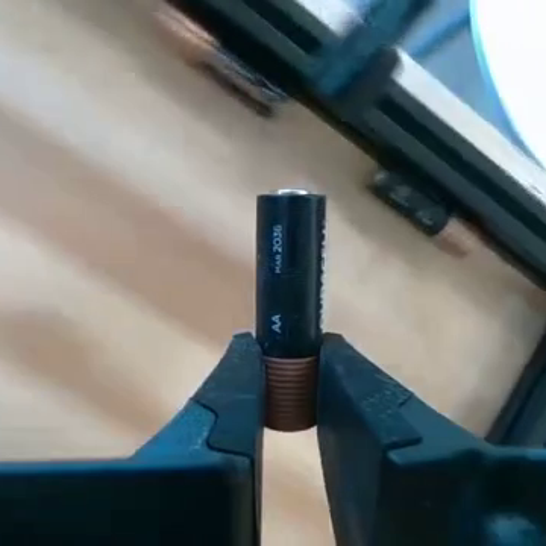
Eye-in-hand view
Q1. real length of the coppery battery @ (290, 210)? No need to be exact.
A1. 2 inches.

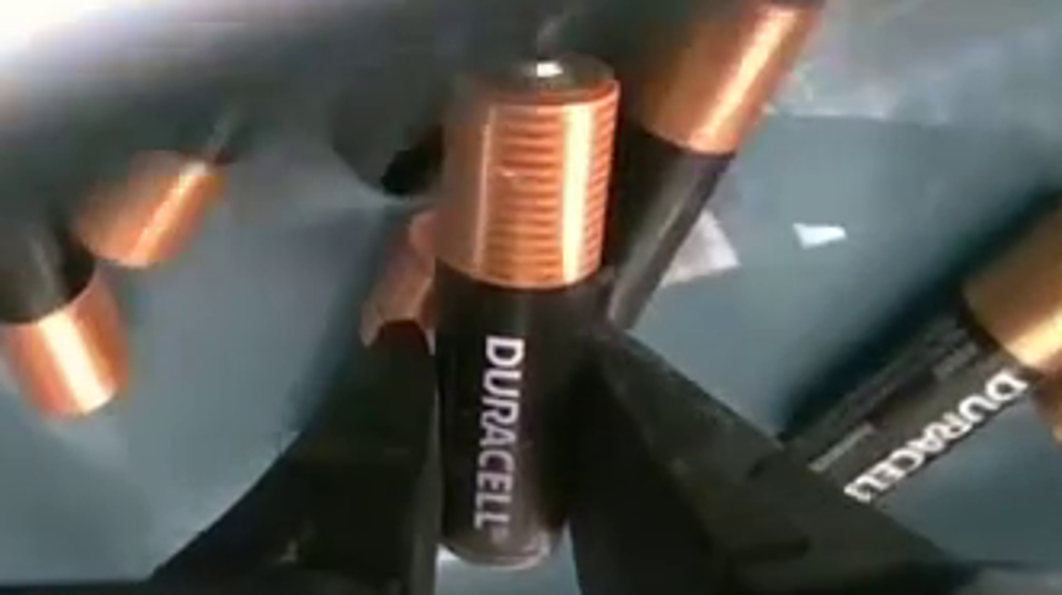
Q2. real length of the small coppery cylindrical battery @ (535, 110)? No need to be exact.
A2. 2 inches.

